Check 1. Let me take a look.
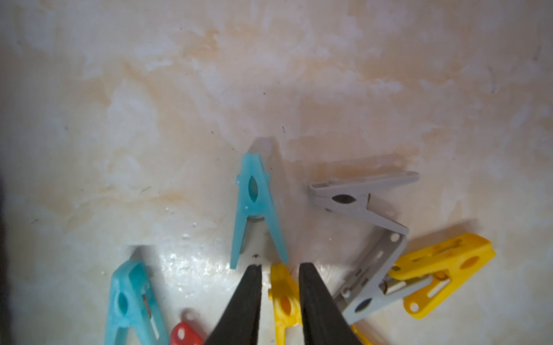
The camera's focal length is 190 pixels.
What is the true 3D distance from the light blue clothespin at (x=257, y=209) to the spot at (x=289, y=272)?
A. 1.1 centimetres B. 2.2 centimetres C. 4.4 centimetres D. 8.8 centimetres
C.
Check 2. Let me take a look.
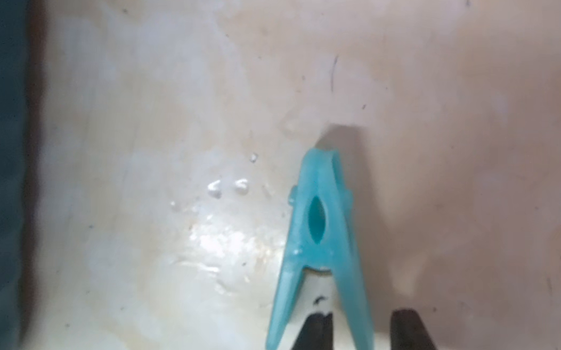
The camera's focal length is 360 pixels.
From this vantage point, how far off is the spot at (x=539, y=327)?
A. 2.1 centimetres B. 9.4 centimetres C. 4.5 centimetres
B.
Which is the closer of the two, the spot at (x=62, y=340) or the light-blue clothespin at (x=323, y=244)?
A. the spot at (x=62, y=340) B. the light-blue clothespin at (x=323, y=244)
B.
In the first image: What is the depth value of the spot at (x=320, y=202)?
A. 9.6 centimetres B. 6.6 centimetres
A.
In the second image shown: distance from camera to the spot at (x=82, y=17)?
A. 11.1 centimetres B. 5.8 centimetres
A.
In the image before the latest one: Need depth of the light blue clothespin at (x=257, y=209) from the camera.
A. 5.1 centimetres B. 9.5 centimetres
B.
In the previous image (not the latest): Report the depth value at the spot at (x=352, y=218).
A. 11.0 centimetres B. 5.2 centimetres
A.
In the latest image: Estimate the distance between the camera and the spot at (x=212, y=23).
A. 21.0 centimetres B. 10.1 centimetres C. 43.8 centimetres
B.
